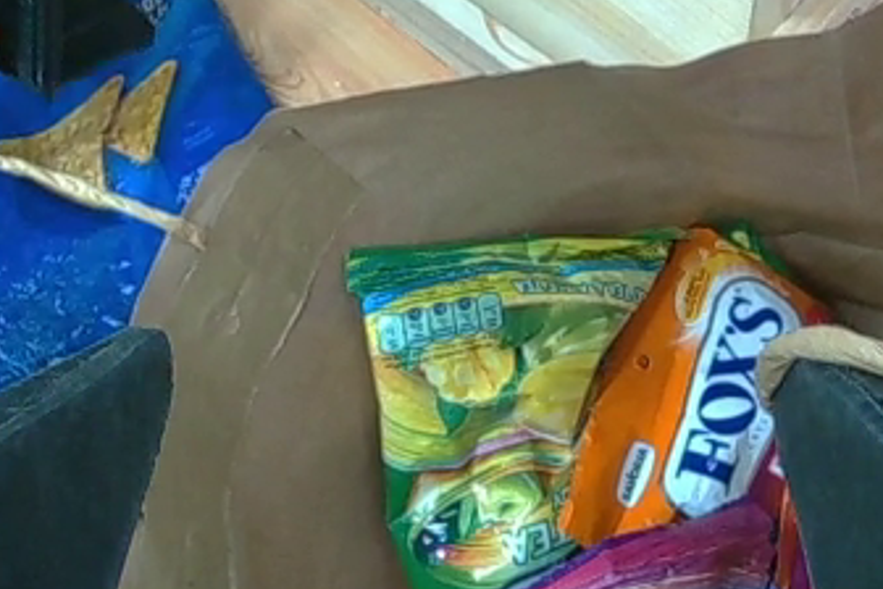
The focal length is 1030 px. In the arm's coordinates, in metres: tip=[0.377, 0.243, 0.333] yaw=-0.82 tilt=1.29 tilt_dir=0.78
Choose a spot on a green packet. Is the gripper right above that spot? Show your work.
Green packet: pixel (492, 335)
Spot straight below the gripper: (557, 532)
Offset right in the image ≈ -0.019 m
Offset up in the image ≈ 0.062 m
Image right, in the arm's axes = (cos(yaw), sin(yaw)) = (cos(-0.82), sin(-0.82)) = (0.682, -0.731)
Image up, in the arm's axes = (-sin(yaw), cos(yaw)) = (0.731, 0.682)
Move = offset right × image right + offset up × image up = -0.019 × (0.682, -0.731) + 0.062 × (0.731, 0.682) = (0.032, 0.056) m
New position = tip + move = (0.377, 0.243) + (0.032, 0.056) = (0.409, 0.299) m
Distance to move = √(0.032² + 0.056²) = 0.064 m
Lined up (within 0.02 m)? 0.064 ≥ 0.02, so no
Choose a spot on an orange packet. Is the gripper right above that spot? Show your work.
Orange packet: pixel (679, 427)
Spot straight below the gripper: (557, 532)
Offset right in the image ≈ 0.041 m
Offset up in the image ≈ 0.035 m
Image right, in the arm's axes = (cos(yaw), sin(yaw)) = (cos(-0.82), sin(-0.82)) = (0.682, -0.731)
Image up, in the arm's axes = (-sin(yaw), cos(yaw)) = (0.731, 0.682)
Move = offset right × image right + offset up × image up = 0.041 × (0.682, -0.731) + 0.035 × (0.731, 0.682) = (0.054, -0.006) m
New position = tip + move = (0.377, 0.243) + (0.054, -0.006) = (0.431, 0.237) m
Distance to move = √(0.054² + (-0.006)²) = 0.054 m
Lined up (within 0.02 m)? 0.054 ≥ 0.02, so no
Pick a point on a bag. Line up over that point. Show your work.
Bag: pixel (537, 151)
Spot straight below the gripper: (557, 532)
Offset right in the image ≈ -0.001 m
Offset up in the image ≈ 0.108 m
Image right, in the arm's axes = (cos(yaw), sin(yaw)) = (cos(-0.82), sin(-0.82)) = (0.682, -0.731)
Image up, in the arm's axes = (-sin(yaw), cos(yaw)) = (0.731, 0.682)
Move = offset right × image right + offset up × image up = -0.001 × (0.682, -0.731) + 0.108 × (0.731, 0.682) = (0.078, 0.074) m
New position = tip + move = (0.377, 0.243) + (0.078, 0.074) = (0.455, 0.317) m
Distance to move = √(0.078² + 0.074²) = 0.108 m
Lined up to begin with (within 0.02 m)? 0.108 ≥ 0.02, so no
